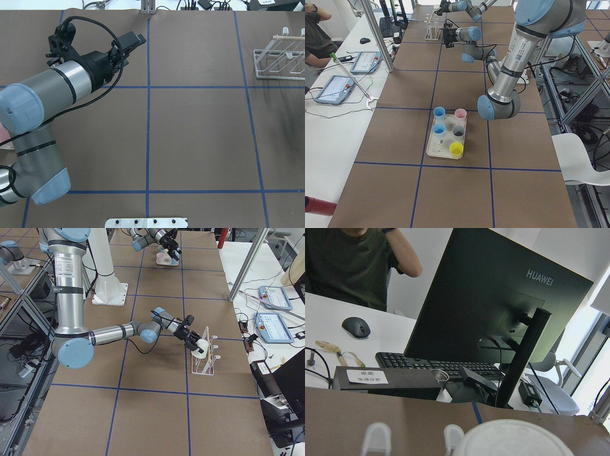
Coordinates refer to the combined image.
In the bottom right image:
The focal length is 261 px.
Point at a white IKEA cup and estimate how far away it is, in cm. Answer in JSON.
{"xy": [515, 450], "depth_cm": 13.8}
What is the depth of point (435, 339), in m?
0.59
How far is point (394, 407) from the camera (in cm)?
47.0
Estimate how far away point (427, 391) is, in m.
0.63
